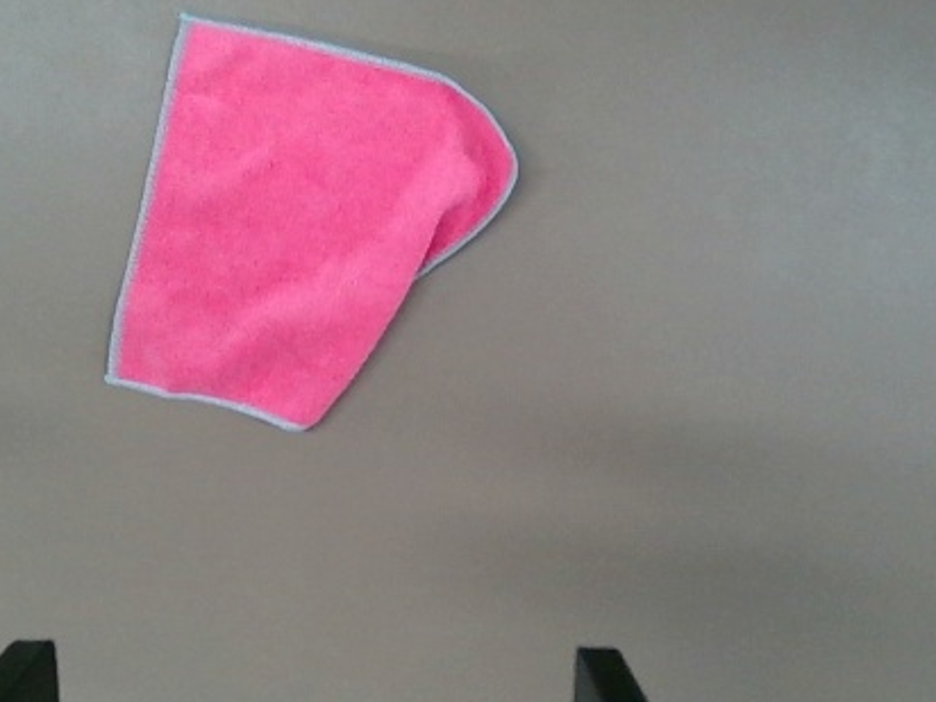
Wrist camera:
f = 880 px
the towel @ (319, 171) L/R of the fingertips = left
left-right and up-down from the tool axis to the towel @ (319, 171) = 2.5 centimetres to the left; 12.2 centimetres up
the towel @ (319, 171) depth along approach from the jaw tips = 40.0 centimetres
